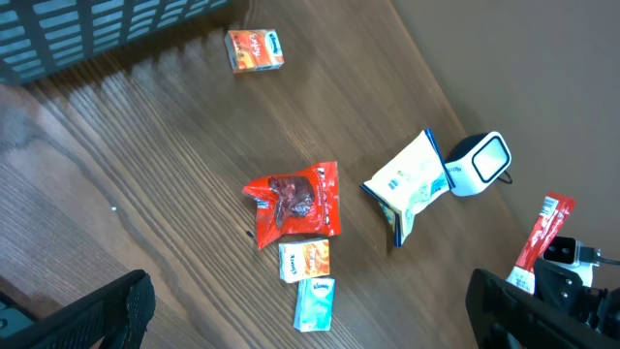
**Would taping a card over the right half of the image leave the barcode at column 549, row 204 mostly uncovered?**
No

**If the goal is to get the barcode nearer the photo's vertical midline, should I tap its right or left side?**
Right

